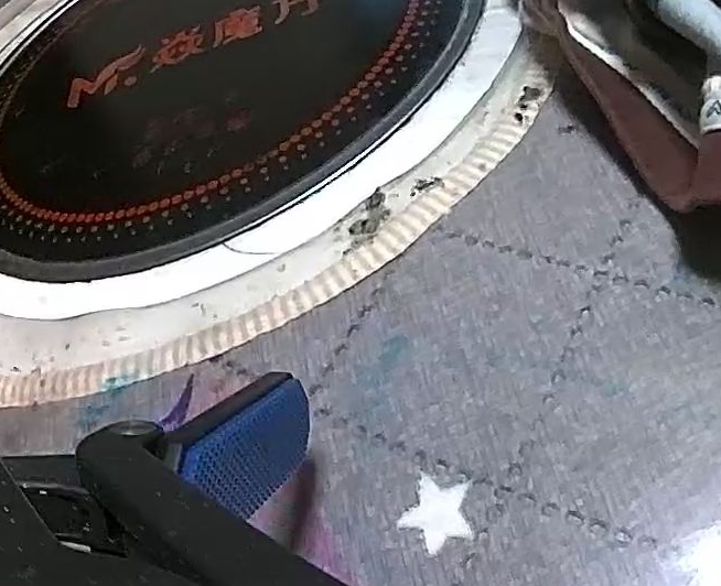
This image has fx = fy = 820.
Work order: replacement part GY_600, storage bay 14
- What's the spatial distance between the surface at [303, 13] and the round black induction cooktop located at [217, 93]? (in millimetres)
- Around 50 millimetres.
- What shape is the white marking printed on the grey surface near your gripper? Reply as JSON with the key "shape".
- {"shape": "star"}
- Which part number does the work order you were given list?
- GY_600
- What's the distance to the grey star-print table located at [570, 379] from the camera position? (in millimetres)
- Looks like 170 millimetres.
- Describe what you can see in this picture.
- A black gripper with a blue textured pad is over a grey patterned surface with a white star, beside a round black panel with red markings that has a white rim and sits on a stained, cream-coloured mat with a striped edge.
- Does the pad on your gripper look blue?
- Yes, the pad on your gripper is blue.
